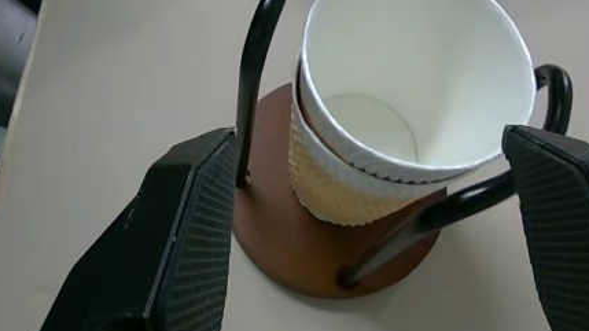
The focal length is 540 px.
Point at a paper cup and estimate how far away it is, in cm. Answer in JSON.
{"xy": [418, 74], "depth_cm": 21.7}
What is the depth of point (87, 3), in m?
0.276
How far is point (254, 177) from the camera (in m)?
0.245
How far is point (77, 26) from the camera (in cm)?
26.9
